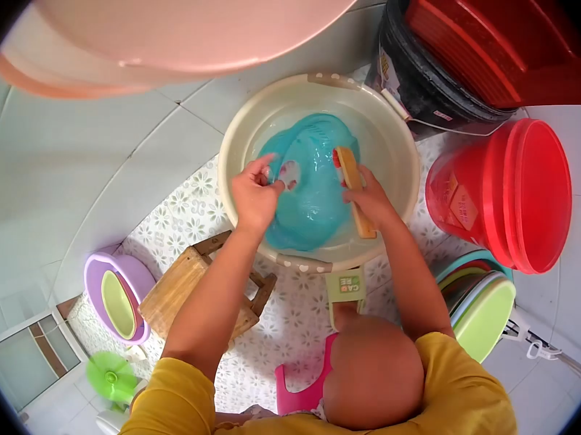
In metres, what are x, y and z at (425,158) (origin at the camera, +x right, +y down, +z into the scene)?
(0.408, -0.180, 0.570)

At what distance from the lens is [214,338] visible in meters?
0.25

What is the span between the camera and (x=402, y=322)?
0.31 m

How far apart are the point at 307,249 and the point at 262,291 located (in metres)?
0.15

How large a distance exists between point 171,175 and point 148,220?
18.4 centimetres

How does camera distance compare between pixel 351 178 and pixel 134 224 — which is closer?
pixel 351 178

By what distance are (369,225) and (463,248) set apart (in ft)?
1.53

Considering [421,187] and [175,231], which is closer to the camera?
[421,187]

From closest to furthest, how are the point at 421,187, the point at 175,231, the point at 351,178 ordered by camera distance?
the point at 351,178 < the point at 421,187 < the point at 175,231

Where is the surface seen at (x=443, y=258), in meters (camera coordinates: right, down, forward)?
(0.507, 0.135, 0.606)

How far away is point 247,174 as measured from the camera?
0.31 m

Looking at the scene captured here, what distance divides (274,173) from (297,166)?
0.699 feet

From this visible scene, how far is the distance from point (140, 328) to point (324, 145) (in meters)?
0.80

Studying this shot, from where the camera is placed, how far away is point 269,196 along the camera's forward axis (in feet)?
1.03

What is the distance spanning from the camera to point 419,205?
1.945ft

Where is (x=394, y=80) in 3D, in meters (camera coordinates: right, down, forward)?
(0.201, -0.268, 0.341)

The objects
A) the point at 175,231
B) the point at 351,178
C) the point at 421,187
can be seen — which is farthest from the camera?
the point at 175,231

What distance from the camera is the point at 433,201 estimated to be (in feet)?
1.77

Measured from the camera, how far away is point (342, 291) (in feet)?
1.79

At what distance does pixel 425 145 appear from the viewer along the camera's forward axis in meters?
0.57

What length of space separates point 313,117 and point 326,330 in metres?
0.62

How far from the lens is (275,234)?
1.279 ft
